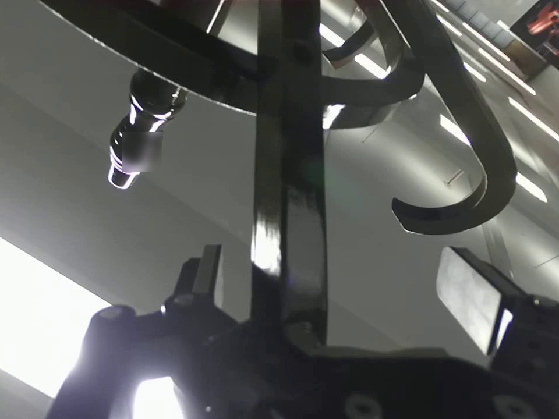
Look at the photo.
Prompt: Let me know the depth of the tall brown wooden coat rack at (x=286, y=64). Use inches.
Response: That's 5.2 inches.

Prompt: Let me know the depth of point (x=84, y=184). Use inches.
Response: That's 40.0 inches.

Prompt: Let me know the depth of point (x=32, y=233). Use inches.
Response: That's 33.9 inches.

